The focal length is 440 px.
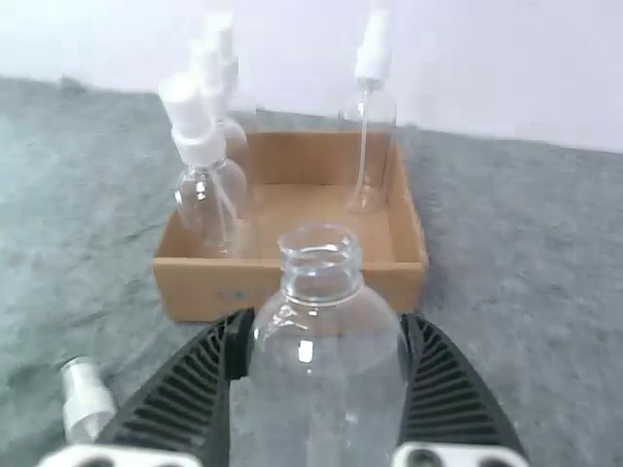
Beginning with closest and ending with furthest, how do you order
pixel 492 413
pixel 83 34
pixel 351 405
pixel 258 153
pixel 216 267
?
pixel 492 413
pixel 351 405
pixel 216 267
pixel 258 153
pixel 83 34

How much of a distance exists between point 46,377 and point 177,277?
0.098 metres

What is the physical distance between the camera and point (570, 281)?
1.069ft

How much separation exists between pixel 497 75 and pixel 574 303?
246 mm

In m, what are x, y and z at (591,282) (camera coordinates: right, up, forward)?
(0.200, -0.036, 0.326)

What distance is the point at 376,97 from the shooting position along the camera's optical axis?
32.5 centimetres

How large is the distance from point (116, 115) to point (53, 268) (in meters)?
0.249

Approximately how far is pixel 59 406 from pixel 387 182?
0.281 metres

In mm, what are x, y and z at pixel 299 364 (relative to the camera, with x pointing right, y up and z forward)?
(-5, -33, 110)

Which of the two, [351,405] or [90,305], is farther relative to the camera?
[90,305]

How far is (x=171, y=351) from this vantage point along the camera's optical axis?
276 millimetres

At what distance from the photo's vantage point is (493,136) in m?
0.479

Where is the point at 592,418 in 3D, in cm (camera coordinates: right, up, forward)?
(15.3, -10.4, 24.7)

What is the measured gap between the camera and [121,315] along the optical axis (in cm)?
29.6

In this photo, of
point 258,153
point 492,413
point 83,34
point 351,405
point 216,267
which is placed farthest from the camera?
point 83,34

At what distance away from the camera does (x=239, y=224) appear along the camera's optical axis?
0.847 feet

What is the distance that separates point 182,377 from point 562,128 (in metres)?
0.479

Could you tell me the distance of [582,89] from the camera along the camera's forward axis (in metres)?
0.428

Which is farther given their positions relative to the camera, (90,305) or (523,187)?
(523,187)

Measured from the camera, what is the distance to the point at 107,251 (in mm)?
341

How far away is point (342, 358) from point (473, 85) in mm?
420

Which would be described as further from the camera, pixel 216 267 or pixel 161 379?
pixel 216 267

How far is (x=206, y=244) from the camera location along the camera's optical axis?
10.41 inches
